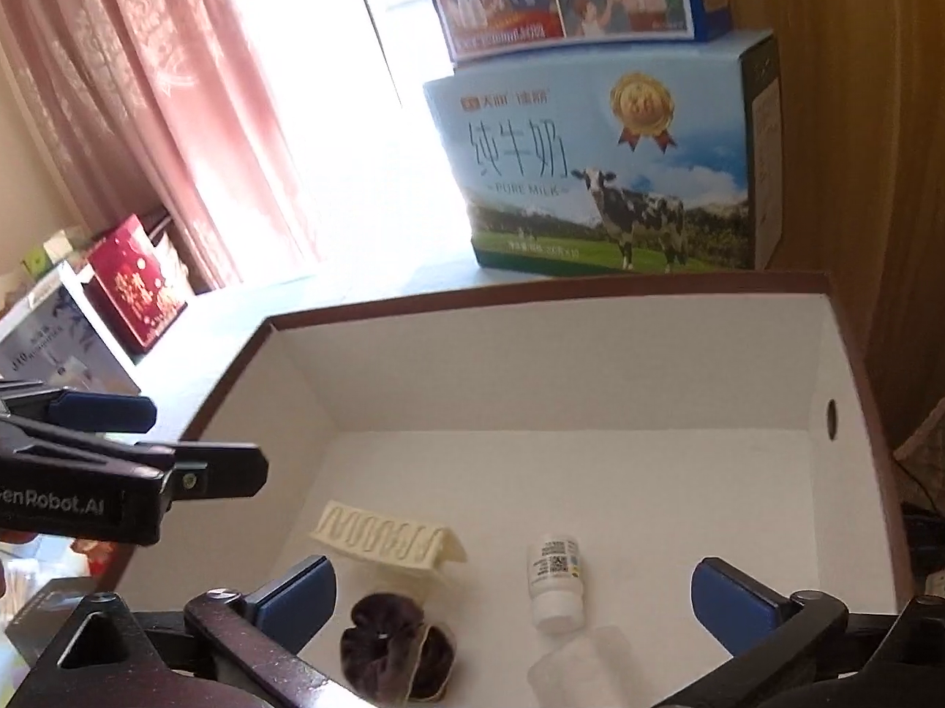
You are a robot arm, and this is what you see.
**Question:** Is pulling the small white bottle at (555, 579) to the left in the photo a way to move it away from the dark purple scrunchie?
[a] yes [b] no
**Answer:** [b]

**Question:** To swap the places of the small white bottle at (555, 579) and the dark purple scrunchie, which way in the image must the dark purple scrunchie move, left or right?
[a] right [b] left
**Answer:** [a]

**Question:** If this photo were flipped top to bottom, which half would the part of the open cardboard box at (662, 362) appear in, left or right?
[a] right [b] left
**Answer:** [a]

**Question:** Which way should the open cardboard box at (662, 362) slide to get farther from the centre of the photo, left or right?
[a] left [b] right
**Answer:** [b]

